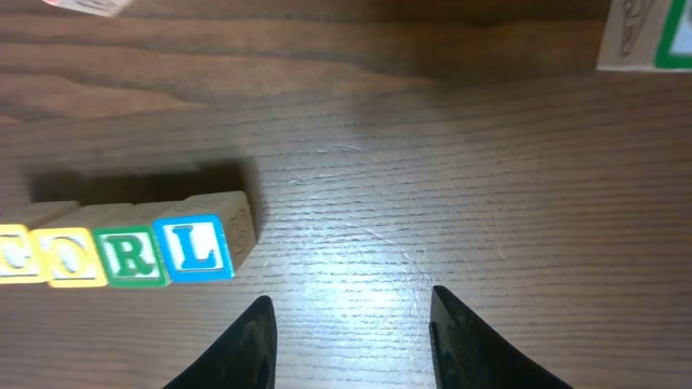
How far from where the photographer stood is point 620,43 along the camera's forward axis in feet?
0.401

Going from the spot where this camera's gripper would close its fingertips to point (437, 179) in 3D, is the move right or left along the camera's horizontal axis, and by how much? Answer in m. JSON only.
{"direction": "right", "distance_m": 0.043}

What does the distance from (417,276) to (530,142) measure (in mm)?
80

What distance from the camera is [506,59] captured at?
139mm

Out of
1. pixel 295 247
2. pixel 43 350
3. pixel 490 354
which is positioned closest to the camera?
pixel 490 354

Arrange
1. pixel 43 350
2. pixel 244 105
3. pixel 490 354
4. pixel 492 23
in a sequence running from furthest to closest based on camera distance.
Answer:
pixel 43 350, pixel 244 105, pixel 492 23, pixel 490 354

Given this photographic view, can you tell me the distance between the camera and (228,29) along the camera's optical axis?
14.7 cm

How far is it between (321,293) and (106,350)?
0.145 m

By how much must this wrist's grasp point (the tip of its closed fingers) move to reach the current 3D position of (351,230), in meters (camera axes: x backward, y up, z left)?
(-0.075, 0.016, -0.005)

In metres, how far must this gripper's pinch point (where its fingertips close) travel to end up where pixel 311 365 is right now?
0.124

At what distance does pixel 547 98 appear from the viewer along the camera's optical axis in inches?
5.57

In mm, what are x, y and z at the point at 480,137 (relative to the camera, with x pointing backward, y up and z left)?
(-149, 23, -59)

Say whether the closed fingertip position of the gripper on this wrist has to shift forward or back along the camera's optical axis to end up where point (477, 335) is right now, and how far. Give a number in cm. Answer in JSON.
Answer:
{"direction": "back", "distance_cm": 2.8}

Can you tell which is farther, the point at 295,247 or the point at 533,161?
the point at 295,247

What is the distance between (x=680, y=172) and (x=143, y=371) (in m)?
0.299

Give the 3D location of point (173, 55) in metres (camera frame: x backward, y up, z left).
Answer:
(-0.152, 0.060, 0.074)

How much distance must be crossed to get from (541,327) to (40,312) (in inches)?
11.20

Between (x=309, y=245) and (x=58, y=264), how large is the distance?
114 mm

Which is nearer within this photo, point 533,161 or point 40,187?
point 533,161

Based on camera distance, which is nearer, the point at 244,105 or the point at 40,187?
the point at 244,105

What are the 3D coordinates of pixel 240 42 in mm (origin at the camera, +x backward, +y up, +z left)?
(-148, 63, 43)

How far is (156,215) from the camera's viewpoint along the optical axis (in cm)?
15.1

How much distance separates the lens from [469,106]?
14.6 centimetres

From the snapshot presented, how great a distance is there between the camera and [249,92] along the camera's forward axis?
15.4cm

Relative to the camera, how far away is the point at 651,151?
14.3 cm

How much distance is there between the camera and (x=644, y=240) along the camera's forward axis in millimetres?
155

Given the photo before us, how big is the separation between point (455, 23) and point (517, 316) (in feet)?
0.461
